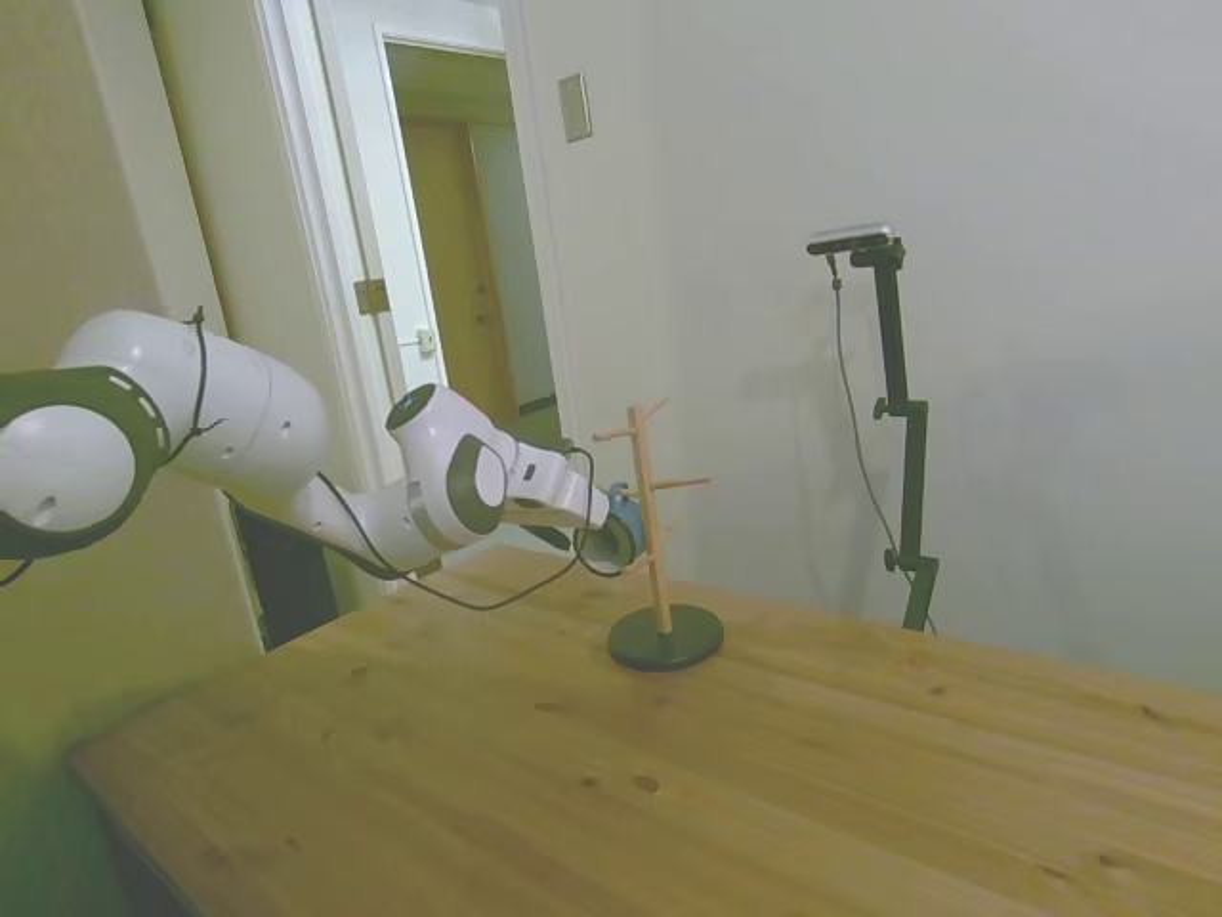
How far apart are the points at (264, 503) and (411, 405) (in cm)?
19.2
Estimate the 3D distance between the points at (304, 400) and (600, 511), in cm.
39.0
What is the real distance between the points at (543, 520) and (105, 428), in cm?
56.2
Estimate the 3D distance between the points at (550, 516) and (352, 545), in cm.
24.3
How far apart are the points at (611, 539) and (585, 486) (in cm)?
13.6
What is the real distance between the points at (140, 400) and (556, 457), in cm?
45.7
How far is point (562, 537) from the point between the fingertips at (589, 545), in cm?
4.2
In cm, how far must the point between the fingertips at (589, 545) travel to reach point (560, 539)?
4.3
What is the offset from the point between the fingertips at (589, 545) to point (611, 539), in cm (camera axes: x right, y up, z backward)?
3.1, 1.2, 4.2
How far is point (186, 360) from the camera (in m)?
0.507
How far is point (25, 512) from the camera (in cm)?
38.5
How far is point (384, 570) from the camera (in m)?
0.789
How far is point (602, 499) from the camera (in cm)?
88.7
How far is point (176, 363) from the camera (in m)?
0.501
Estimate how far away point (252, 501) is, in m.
0.628
